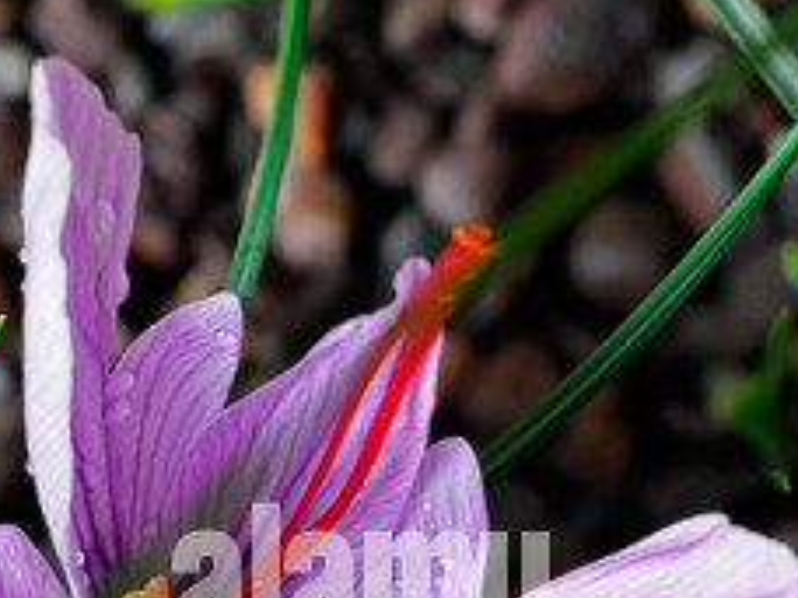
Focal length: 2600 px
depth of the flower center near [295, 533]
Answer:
19 cm
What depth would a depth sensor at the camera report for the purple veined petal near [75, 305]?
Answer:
17 cm
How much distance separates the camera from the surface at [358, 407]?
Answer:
19 cm
